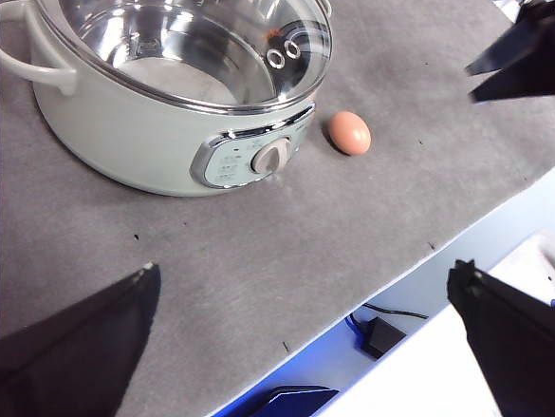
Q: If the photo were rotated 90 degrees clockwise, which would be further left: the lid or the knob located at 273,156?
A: the knob
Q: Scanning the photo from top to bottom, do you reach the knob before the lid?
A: no
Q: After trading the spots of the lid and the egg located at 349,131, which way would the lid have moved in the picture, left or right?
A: right
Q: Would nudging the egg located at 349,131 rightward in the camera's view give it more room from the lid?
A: yes
